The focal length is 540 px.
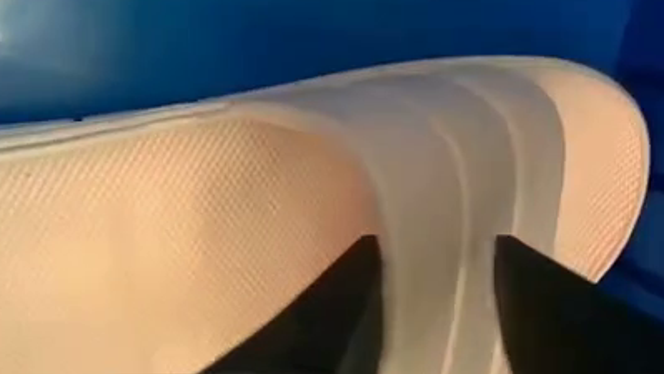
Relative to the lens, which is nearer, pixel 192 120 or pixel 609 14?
pixel 192 120

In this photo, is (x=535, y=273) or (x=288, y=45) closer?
(x=535, y=273)

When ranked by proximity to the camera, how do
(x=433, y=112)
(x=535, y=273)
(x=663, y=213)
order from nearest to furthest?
(x=535, y=273), (x=433, y=112), (x=663, y=213)

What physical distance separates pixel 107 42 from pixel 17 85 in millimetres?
23

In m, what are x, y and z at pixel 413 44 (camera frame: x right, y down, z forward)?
(0.025, -0.044, 0.164)

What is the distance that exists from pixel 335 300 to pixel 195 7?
0.101 meters

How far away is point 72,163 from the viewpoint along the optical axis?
11.3 cm

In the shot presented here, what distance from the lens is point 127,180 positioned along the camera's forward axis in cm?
11.7

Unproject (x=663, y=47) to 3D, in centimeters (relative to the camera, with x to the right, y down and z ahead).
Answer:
(11.1, -4.7, 16.8)

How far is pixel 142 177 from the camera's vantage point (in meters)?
0.118

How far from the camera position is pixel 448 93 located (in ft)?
0.403

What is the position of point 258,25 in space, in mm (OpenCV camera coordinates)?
(-20, -45, 152)

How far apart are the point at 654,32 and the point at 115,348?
18.6 cm

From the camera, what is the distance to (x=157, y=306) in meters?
0.127

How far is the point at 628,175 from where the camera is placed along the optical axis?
6.32 inches

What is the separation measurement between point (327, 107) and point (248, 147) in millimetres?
21

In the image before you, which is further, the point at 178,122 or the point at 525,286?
the point at 178,122

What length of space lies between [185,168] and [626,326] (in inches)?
3.54

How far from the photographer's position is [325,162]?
0.397 ft

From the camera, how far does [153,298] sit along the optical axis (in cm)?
12.6

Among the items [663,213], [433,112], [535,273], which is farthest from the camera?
[663,213]

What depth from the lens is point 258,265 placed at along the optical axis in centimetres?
12.8
